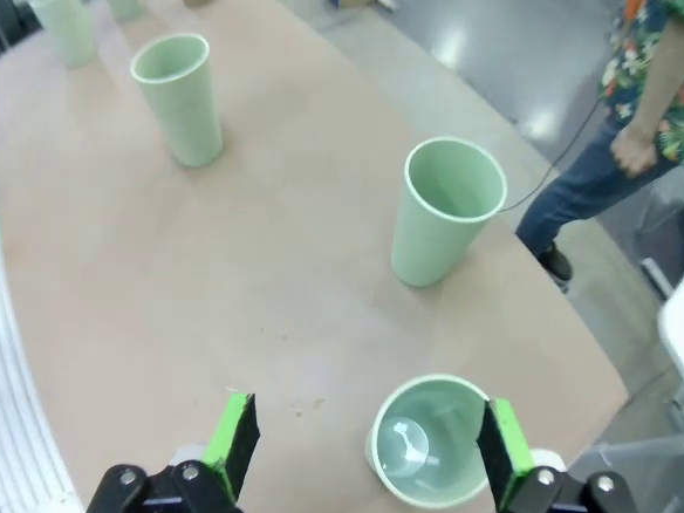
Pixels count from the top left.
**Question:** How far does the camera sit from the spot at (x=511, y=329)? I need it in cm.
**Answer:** 46 centimetres

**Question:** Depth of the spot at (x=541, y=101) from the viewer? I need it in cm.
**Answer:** 196 centimetres

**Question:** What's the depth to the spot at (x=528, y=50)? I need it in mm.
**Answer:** 2161 millimetres

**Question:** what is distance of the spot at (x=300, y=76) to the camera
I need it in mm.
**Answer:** 619 millimetres

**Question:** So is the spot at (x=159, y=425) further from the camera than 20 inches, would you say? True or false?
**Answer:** false

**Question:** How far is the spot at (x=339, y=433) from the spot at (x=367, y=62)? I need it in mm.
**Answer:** 1953 millimetres

